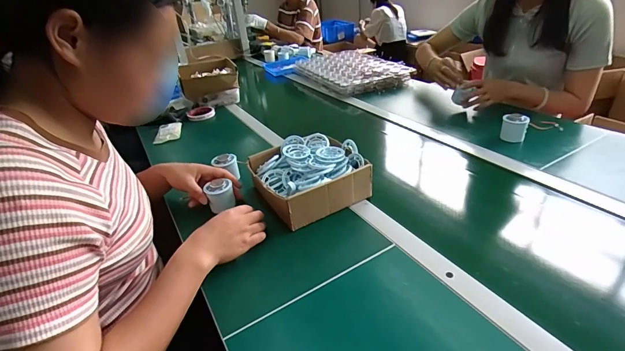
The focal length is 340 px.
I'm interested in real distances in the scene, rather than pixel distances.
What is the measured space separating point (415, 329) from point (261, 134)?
33.47 inches

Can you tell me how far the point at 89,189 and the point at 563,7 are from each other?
46.47 inches

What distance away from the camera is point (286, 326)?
18.14 inches

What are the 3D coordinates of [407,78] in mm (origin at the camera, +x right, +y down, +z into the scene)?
(371, -378, 1337)

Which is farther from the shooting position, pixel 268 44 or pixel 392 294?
pixel 268 44

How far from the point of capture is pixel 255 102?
287.1 cm

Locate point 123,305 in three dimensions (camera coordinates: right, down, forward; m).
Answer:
(-0.299, 0.205, 0.541)

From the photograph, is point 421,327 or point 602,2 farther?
point 602,2

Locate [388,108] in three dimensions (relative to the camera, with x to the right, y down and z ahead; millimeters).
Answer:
(304, -269, 1368)

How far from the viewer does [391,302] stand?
47.2 centimetres

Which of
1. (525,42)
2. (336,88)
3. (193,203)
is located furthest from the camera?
(336,88)

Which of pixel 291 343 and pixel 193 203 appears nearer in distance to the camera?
pixel 291 343

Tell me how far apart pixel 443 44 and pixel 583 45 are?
43.1 centimetres

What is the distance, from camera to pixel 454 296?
1.531 ft

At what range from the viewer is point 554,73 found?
1.001 meters

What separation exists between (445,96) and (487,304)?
107.4 centimetres

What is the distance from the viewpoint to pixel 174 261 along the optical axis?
0.496 metres

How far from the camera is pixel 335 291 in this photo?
49.5 centimetres

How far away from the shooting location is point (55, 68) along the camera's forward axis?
408mm

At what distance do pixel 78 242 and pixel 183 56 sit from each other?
1912 mm

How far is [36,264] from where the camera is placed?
0.335 m

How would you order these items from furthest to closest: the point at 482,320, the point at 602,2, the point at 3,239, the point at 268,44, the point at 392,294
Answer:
the point at 268,44 → the point at 602,2 → the point at 392,294 → the point at 482,320 → the point at 3,239

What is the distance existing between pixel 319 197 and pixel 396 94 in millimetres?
888
